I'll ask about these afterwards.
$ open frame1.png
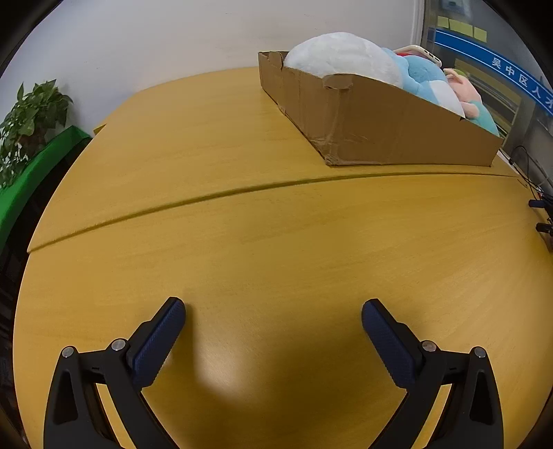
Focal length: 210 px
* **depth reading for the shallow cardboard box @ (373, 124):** 0.162m
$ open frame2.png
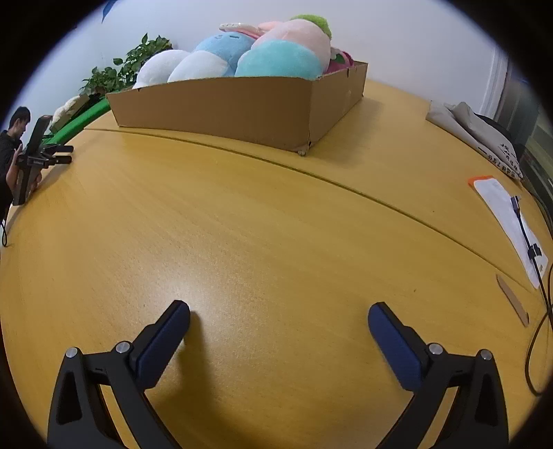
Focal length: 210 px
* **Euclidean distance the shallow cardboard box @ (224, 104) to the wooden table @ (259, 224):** 0.147m
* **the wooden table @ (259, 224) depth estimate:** 0.153m
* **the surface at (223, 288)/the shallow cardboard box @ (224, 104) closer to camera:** the surface at (223, 288)
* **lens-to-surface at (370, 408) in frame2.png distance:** 0.077m
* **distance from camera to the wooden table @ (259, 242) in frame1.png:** 0.138m
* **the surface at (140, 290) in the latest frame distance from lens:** 0.120m
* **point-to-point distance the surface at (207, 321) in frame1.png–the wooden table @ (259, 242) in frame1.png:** 0.060m
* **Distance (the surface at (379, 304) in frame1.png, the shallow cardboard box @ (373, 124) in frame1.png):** 0.161m
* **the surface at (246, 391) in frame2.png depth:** 0.087m
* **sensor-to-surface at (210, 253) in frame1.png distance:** 0.133m
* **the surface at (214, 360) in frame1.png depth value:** 0.093m
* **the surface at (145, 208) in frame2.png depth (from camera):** 0.167m
